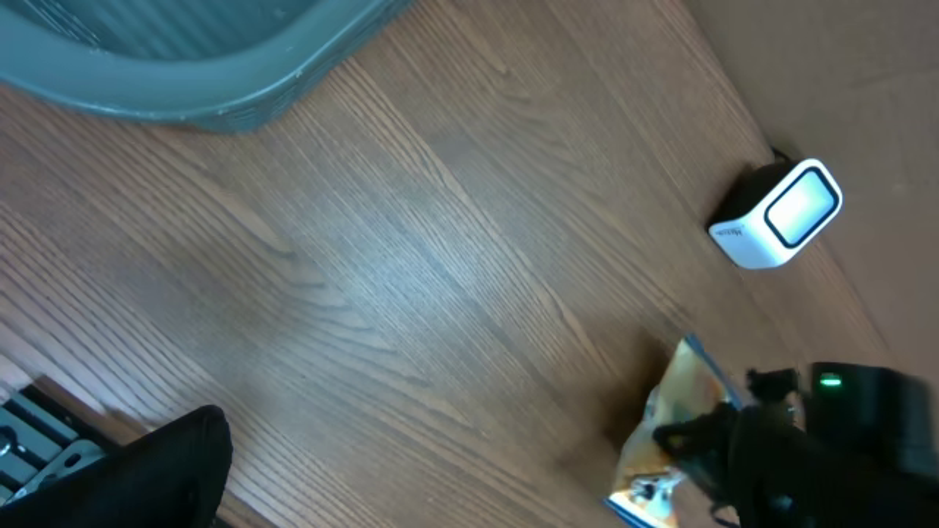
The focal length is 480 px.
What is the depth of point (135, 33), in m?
0.37
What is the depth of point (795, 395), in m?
0.46
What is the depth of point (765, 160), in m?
0.64
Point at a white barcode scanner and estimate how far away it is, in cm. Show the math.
Location: (781, 204)
Edge pixels: (744, 179), (807, 242)
Size in pixels = sqrt((807 - 744)^2 + (242 - 179)^2) = 89 px
Real size ≈ 10.6 cm
Distance from the camera = focal length * real size / size in pixels = 480 * 10.6 / 89 = 57.2 cm
